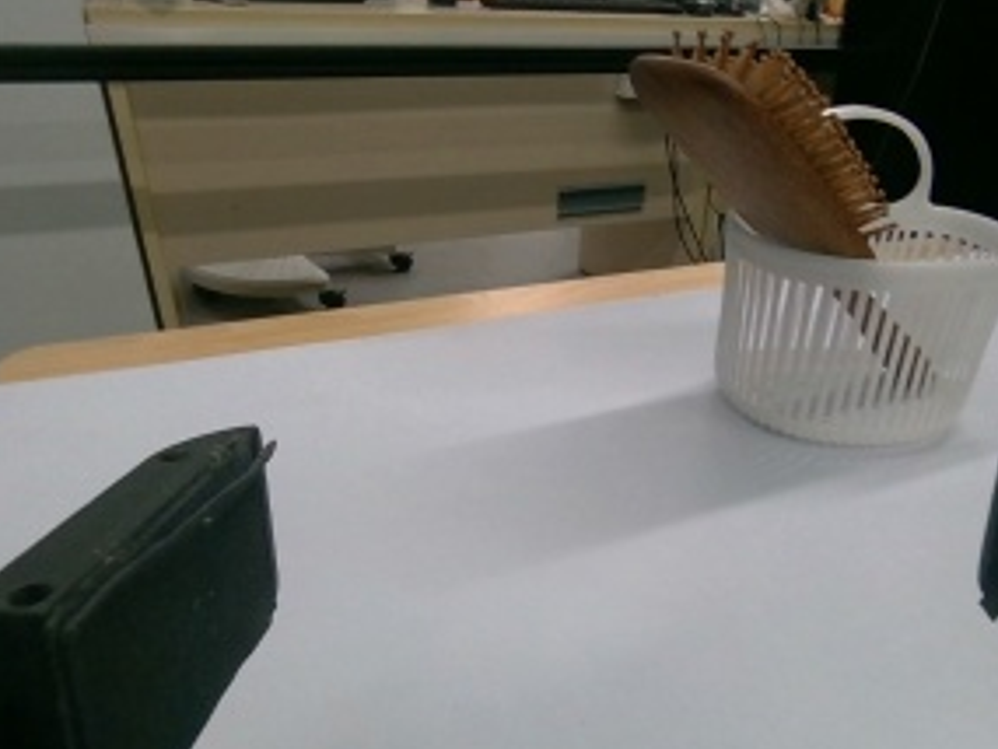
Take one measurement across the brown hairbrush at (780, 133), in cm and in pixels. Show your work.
True size ≈ 4.9 cm
Edges: (720, 187), (820, 99)
Apparent size = √((820 - 720)² + (187 - 99)²) = 133 px
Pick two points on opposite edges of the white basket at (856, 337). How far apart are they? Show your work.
True size ≈ 13.0 cm
Edges: (729, 229), (988, 335)
Apparent size = √((988 - 729)² + (335 - 229)²) = 280 px
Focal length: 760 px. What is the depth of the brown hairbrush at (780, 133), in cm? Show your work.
Depth = focal length × true size / apparent size = 760 × 4.9 / 133 = 28.0 cm
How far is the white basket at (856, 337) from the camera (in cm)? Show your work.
Depth = focal length × true size / apparent size = 760 × 13.0 / 280 = 35.3 cm
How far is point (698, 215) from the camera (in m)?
1.753
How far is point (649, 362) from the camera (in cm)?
43.7
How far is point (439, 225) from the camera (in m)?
1.545
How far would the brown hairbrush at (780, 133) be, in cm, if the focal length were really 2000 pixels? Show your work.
Depth = focal length × true size / apparent size = 2000 × 4.9 / 133 = 73.7 cm
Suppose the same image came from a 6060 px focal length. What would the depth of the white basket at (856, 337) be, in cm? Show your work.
Depth = focal length × true size / apparent size = 6060 × 13.0 / 280 = 281.4 cm
